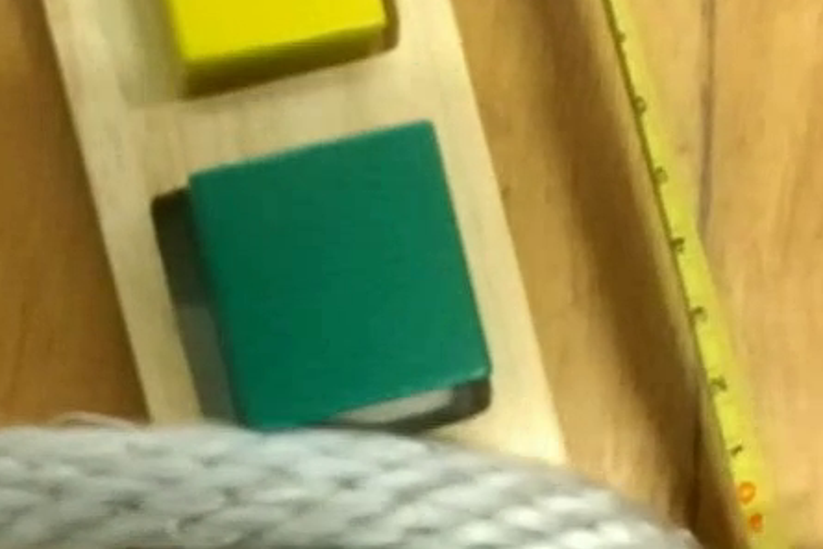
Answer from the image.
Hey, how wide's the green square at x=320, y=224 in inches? 1.2 inches or so.
